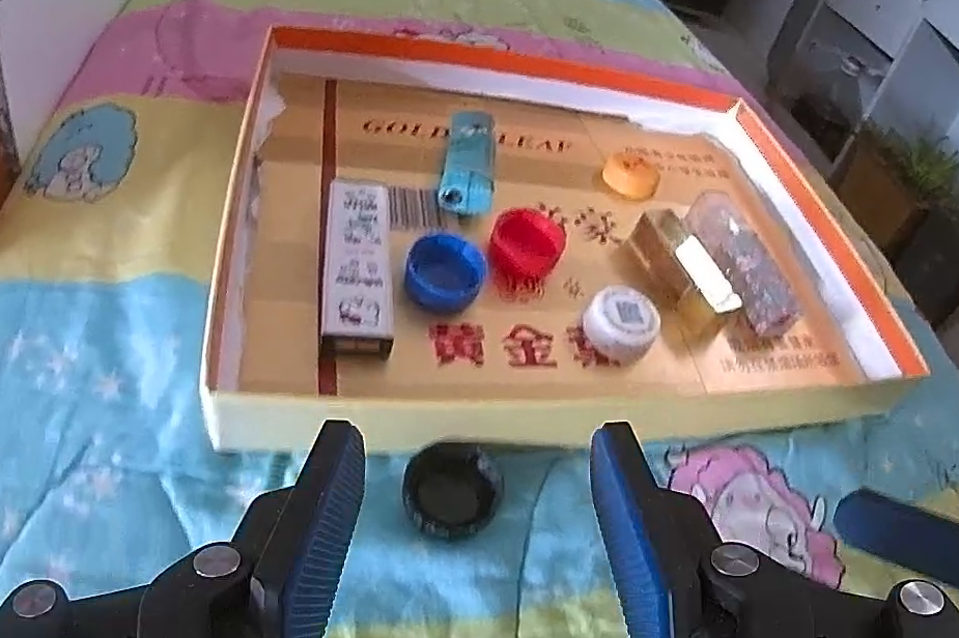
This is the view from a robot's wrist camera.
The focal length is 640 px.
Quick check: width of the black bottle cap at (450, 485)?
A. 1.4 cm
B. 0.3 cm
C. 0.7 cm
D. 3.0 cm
D
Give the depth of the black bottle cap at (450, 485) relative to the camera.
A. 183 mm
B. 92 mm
A
